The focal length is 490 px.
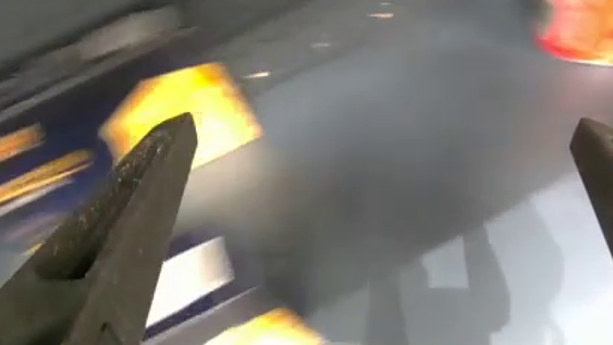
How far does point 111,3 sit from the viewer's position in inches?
9.99

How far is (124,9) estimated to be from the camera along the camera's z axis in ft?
0.851

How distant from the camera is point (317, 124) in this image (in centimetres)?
31.4

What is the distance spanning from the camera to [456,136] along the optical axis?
286mm

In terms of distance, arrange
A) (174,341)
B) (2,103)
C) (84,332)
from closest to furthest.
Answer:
1. (84,332)
2. (174,341)
3. (2,103)

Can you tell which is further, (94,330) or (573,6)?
(573,6)

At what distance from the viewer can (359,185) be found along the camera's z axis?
0.936ft

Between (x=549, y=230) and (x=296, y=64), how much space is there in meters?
0.188

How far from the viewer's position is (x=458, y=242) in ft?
0.840

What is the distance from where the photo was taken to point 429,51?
322 mm

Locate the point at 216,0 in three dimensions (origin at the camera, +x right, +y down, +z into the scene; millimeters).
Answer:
(-49, -96, 276)

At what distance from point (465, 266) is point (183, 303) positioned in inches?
5.80

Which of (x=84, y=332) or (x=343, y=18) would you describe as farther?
(x=343, y=18)

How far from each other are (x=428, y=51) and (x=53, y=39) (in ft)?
0.721

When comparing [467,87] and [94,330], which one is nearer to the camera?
[94,330]

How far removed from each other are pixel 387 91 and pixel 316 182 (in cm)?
7.7

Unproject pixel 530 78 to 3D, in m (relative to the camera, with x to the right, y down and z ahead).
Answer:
(0.139, -0.058, 0.293)

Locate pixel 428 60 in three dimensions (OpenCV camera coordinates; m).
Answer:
(0.082, -0.074, 0.319)

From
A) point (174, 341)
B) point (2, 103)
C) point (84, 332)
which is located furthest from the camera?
point (2, 103)

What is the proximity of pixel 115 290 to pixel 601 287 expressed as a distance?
0.229m

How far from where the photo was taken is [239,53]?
309 millimetres

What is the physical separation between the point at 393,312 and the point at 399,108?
12.7 cm

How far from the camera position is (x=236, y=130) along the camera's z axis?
315mm
